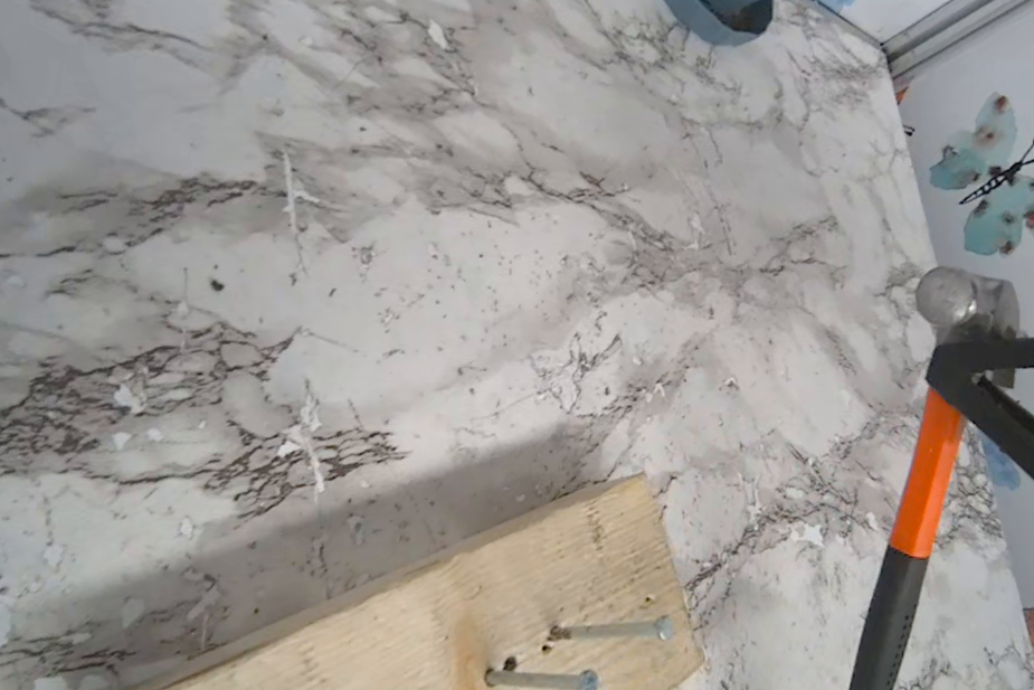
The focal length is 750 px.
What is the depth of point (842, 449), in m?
0.508
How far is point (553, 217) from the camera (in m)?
0.375
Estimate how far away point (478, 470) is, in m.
0.310
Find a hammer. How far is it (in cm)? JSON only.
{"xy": [970, 306], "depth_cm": 26.6}
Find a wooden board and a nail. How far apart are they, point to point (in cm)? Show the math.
Wooden board: at (396, 648), depth: about 22.9 cm
Nail: at (656, 629), depth: about 26.4 cm
Difference in the image plane: about 8.2 cm
Depth difference = 26.4 - 22.9 = 3.5 cm
Straight-line distance = sqrt(difference in the image plane^2 + depth difference^2) = sqrt(8.2^2 + 3.5^2) = 8.9 cm
